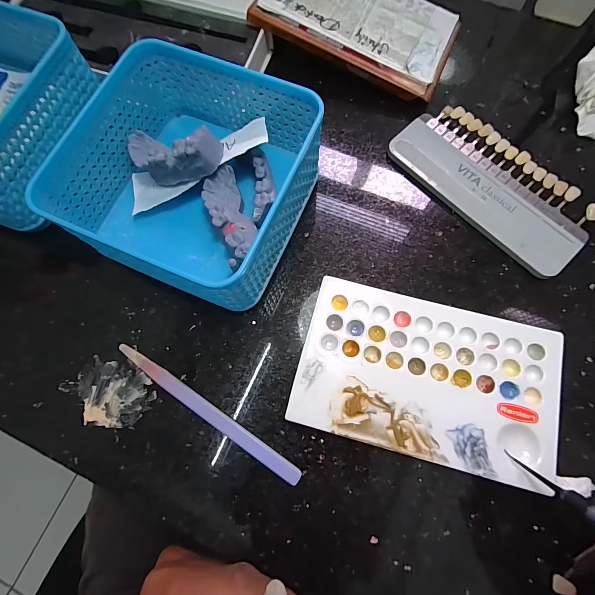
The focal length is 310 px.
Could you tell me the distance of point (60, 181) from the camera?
0.184m

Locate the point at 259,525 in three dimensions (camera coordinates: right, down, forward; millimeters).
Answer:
(-22, 132, 182)

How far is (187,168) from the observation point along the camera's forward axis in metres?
0.201

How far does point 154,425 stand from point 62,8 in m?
0.346

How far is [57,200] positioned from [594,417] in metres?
0.349

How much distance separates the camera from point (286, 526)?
0.182m

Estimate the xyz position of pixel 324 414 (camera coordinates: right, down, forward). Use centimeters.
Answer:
(1.6, 6.9, 18.6)

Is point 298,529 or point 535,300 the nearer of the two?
point 298,529

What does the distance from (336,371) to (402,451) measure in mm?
58

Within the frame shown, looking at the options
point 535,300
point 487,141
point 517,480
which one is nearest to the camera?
point 517,480

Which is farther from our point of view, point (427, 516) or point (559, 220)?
point (559, 220)

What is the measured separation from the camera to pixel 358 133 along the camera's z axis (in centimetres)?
25.1

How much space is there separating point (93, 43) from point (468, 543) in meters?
0.435

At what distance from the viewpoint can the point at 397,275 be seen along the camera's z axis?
220 millimetres

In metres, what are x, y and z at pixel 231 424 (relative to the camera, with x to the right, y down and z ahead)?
(-0.041, 0.079, 0.196)

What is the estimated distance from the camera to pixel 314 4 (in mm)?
241

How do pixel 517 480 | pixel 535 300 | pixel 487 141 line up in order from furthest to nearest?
pixel 487 141 > pixel 535 300 > pixel 517 480

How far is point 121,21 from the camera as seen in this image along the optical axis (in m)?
0.256

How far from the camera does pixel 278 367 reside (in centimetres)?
20.5

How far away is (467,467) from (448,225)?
0.518ft

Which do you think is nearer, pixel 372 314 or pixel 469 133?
pixel 372 314

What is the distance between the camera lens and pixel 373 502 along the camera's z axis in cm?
18.4

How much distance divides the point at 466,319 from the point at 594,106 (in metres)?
0.197
